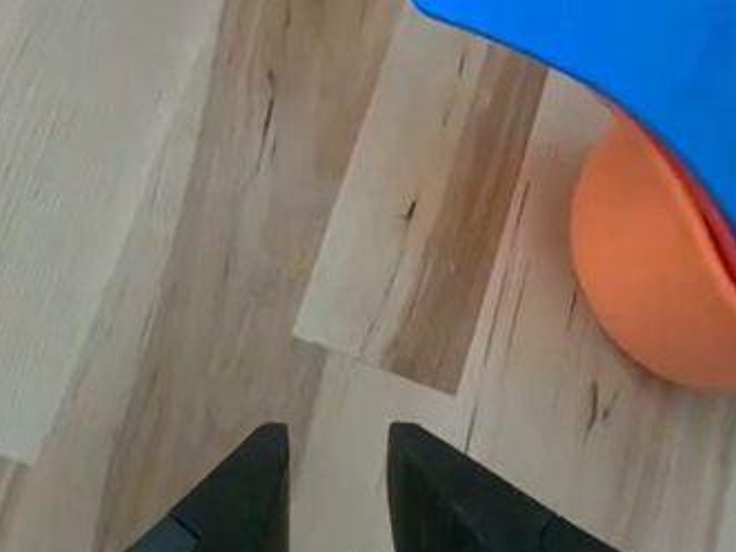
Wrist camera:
- fingertips to the orange-red cup at pixel (x=677, y=308): 3.5 inches
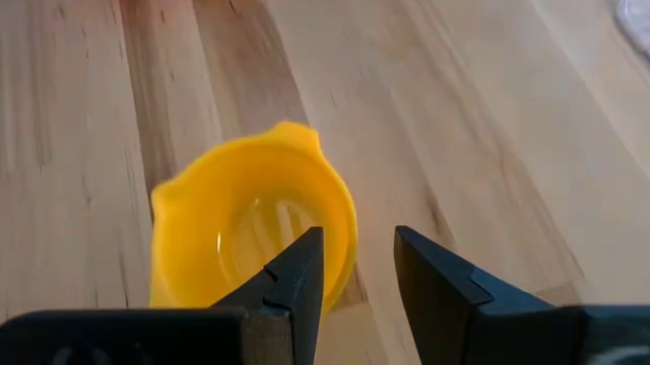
- fingertips to the yellow cup at pixel (x=249, y=238): 2.5 inches
